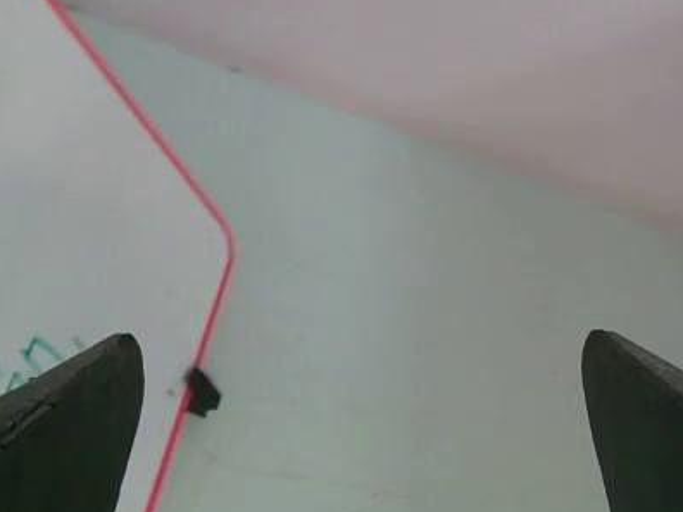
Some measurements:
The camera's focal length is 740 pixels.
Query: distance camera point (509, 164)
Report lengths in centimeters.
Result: 79.7 centimeters
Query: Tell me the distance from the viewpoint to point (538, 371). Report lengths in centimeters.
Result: 62.8 centimeters
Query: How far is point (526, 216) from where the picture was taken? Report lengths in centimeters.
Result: 75.7 centimeters
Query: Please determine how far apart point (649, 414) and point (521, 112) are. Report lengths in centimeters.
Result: 67.5 centimeters
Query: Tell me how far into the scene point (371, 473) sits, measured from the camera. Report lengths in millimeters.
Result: 509 millimeters
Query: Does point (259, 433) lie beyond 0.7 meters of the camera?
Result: no
